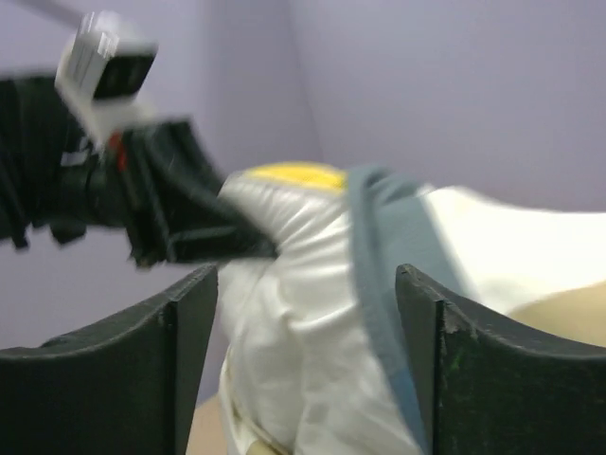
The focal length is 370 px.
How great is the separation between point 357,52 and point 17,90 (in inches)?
22.87

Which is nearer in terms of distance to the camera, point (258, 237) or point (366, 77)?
point (258, 237)

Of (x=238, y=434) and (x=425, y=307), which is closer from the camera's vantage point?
(x=425, y=307)

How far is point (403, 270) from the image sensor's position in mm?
141

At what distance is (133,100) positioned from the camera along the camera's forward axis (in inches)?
10.02

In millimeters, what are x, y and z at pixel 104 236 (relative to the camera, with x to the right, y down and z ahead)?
(-356, 7, 642)

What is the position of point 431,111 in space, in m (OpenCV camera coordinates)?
(0.207, -0.206, 0.629)

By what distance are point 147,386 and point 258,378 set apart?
170mm

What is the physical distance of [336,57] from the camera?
738 mm

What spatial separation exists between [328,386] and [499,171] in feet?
1.640

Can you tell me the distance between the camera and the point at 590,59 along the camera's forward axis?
0.438 metres

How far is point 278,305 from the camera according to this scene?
9.20 inches

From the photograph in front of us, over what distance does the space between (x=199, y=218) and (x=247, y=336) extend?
88mm

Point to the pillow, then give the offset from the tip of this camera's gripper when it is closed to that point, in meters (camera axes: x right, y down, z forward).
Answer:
[311, 313], offset (0.003, 0.032, 0.070)

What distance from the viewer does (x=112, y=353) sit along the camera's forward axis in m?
0.071

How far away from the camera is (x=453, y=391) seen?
9.1 cm

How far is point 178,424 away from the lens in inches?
4.13

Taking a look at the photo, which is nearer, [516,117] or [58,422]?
[58,422]
